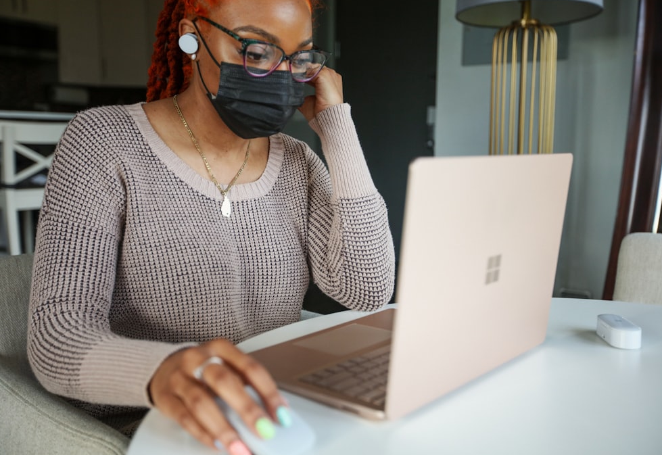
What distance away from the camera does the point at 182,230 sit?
95cm

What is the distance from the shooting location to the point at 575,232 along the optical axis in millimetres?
2708

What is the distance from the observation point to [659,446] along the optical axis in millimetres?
550

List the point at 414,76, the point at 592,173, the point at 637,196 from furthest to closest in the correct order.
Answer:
1. the point at 414,76
2. the point at 592,173
3. the point at 637,196

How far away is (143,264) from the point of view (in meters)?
0.91

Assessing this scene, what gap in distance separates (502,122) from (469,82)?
73 cm

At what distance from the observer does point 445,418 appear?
59 cm

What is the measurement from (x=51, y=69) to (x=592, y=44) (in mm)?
4045

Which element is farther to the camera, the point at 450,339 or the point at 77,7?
the point at 77,7

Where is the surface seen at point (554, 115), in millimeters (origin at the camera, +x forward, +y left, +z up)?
(2546, -973, 486)

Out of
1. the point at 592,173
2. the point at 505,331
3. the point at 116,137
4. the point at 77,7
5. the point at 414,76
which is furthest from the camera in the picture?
the point at 77,7

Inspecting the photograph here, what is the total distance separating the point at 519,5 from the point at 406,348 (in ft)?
7.11

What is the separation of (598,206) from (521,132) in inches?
23.0

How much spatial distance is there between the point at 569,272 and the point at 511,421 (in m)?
2.34

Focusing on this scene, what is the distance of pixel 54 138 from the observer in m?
2.82

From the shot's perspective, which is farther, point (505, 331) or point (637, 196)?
point (637, 196)

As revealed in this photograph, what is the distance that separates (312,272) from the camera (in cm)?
115

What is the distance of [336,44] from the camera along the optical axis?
157 inches

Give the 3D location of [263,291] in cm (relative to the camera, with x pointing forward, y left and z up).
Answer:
(104, 12, -11)

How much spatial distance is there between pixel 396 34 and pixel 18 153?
8.06 feet

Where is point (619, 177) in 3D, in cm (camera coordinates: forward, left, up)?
(259, -128, 22)

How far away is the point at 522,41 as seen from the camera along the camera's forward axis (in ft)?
7.93

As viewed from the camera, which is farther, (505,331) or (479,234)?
(505,331)
